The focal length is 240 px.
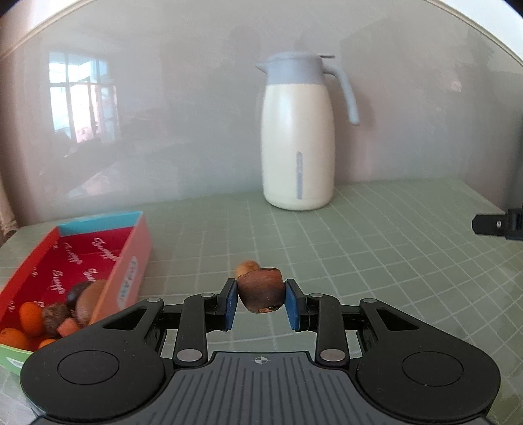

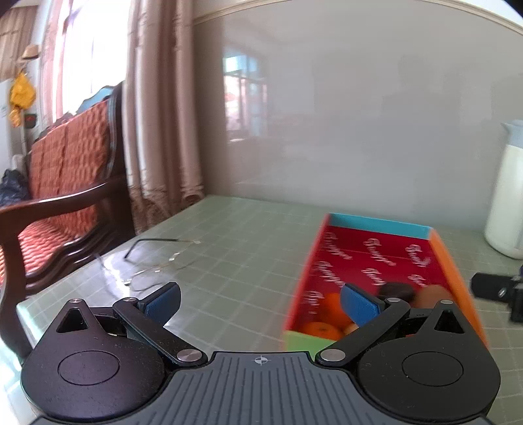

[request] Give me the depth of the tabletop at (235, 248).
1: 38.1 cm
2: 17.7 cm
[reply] 1
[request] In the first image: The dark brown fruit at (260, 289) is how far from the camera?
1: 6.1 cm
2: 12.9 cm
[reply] 2
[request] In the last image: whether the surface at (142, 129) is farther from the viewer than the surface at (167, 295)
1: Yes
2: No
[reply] 1
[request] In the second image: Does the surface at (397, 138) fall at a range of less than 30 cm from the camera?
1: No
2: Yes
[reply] 1
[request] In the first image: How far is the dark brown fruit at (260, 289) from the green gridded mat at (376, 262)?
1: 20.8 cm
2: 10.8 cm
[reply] 1
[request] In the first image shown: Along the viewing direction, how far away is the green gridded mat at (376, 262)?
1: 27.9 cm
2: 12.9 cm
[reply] 1
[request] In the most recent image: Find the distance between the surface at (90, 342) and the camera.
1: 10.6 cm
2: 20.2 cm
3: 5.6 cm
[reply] 3
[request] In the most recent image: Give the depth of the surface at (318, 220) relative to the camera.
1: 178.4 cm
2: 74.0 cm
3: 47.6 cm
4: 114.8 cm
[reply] 3
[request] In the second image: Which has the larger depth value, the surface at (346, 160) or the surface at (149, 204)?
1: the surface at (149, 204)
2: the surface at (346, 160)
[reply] 1
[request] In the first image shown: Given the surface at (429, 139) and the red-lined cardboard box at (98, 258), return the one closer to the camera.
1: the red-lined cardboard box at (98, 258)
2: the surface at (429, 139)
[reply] 1
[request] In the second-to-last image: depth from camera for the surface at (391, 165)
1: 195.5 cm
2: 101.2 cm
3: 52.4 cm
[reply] 3
